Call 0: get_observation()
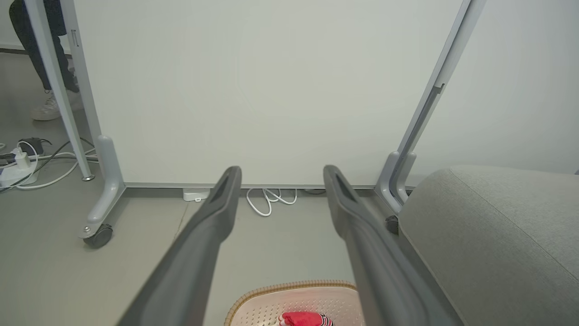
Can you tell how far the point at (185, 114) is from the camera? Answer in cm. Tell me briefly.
Maybe 61.6 cm.

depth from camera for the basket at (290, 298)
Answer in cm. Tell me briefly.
Depth: 42.9 cm.

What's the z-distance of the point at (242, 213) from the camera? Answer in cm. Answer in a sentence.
It's 76.3 cm away.

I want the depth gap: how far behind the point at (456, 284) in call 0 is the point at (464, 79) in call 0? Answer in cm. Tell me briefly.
Close to 24.5 cm.

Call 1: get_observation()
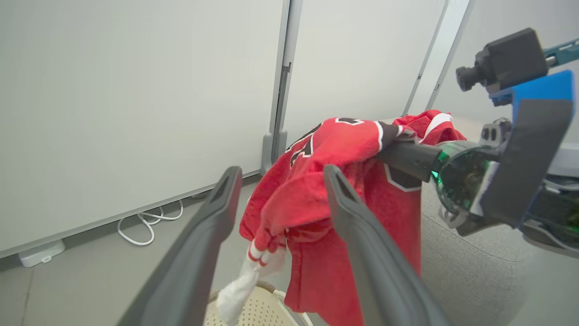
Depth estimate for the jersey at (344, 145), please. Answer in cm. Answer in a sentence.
It's roughly 13.7 cm from the lens.

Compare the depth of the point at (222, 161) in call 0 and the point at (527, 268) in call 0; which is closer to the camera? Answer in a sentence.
The point at (527, 268) in call 0 sits closer.

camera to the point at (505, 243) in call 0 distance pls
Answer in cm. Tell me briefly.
About 38.7 cm.

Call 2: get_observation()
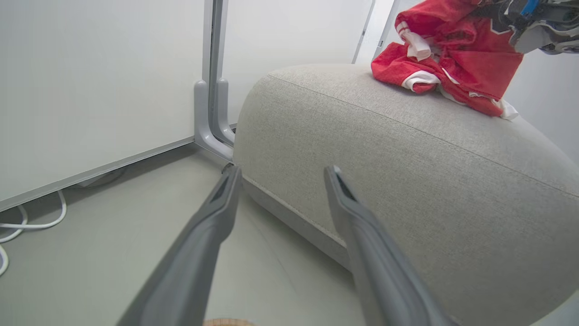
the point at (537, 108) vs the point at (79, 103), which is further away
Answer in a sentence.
The point at (537, 108), it's more distant.

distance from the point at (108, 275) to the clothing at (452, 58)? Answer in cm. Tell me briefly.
Around 66.2 cm, point to point.

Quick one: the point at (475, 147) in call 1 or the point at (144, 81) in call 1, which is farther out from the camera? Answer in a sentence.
I think the point at (144, 81) in call 1.

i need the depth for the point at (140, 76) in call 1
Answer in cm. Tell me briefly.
Approximately 51.3 cm.

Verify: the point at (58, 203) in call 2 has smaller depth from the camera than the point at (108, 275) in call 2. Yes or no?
no

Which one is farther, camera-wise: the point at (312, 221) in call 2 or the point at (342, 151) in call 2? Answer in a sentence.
I'd go with the point at (312, 221) in call 2.

